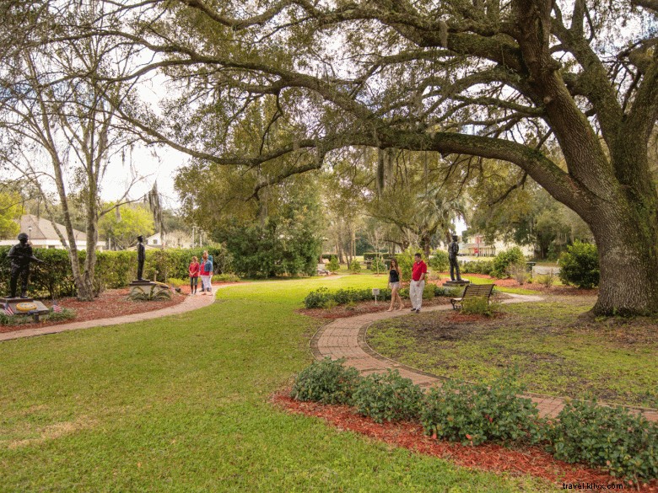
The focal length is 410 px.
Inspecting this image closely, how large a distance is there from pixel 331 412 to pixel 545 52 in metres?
7.12

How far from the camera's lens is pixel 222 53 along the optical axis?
8289mm

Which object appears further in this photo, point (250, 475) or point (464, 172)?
point (464, 172)

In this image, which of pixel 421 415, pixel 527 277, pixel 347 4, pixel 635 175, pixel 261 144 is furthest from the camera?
pixel 527 277

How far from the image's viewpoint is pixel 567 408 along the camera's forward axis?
331 cm

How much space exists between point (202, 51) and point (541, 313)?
10.2m

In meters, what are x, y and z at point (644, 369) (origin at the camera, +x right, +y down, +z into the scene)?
(4.25, 1.66, 5.49)

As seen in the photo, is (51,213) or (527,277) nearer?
(51,213)

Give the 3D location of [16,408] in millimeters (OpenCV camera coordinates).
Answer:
(-3326, 1724, 4348)

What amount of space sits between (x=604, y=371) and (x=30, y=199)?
49.8ft

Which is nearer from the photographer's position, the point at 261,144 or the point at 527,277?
the point at 261,144

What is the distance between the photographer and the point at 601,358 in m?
6.09

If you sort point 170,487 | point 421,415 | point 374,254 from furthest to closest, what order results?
1. point 374,254
2. point 421,415
3. point 170,487

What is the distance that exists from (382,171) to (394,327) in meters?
3.50

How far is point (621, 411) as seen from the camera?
3.16m

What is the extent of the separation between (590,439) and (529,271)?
20973 mm

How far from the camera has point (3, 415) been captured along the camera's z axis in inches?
163

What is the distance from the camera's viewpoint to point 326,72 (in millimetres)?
7914

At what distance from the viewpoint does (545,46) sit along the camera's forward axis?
7.19m

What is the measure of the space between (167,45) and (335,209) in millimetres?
9721

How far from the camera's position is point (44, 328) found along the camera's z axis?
30.6 feet

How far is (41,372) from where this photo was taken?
226 inches

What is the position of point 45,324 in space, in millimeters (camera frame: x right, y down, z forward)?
(-6780, 1874, 9758)
